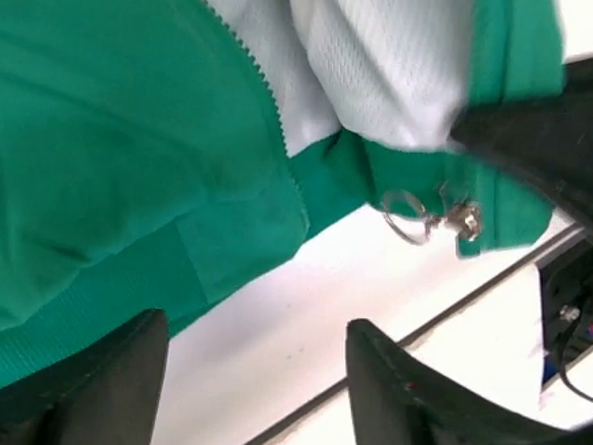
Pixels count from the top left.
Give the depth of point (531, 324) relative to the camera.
0.366 metres

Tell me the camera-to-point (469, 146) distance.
0.162 metres

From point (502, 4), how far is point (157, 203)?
0.127 metres

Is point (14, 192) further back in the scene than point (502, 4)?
yep

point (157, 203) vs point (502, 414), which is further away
point (157, 203)

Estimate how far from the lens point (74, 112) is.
0.183 metres

